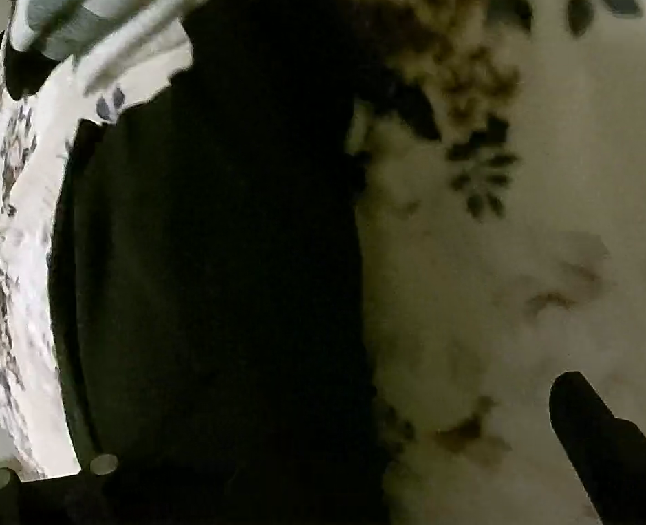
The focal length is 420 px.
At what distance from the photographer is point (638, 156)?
12.8 centimetres

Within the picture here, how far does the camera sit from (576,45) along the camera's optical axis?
136 mm

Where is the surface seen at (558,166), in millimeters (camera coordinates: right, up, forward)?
(92, 38, 146)

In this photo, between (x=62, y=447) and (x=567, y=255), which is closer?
(x=567, y=255)

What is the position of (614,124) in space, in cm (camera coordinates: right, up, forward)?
(11.3, 5.5, 13.2)

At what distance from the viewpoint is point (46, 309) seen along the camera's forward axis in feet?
1.507

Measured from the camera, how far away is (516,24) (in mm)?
149

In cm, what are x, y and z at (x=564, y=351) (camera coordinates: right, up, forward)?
(9.5, -3.7, 14.8)

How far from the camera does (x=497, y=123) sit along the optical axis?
0.159m

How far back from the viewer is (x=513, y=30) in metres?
0.150

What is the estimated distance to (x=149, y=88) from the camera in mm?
312

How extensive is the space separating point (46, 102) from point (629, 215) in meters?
0.631

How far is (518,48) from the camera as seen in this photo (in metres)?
0.150

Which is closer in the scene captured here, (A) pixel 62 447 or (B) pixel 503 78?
(B) pixel 503 78

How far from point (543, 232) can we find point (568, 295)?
1.09 inches

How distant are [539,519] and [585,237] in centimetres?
13.1

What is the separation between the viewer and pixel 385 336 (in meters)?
0.193

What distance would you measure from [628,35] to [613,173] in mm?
62

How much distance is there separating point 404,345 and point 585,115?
0.128m

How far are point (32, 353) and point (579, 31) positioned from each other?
70.2 cm

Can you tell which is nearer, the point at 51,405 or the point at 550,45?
the point at 550,45
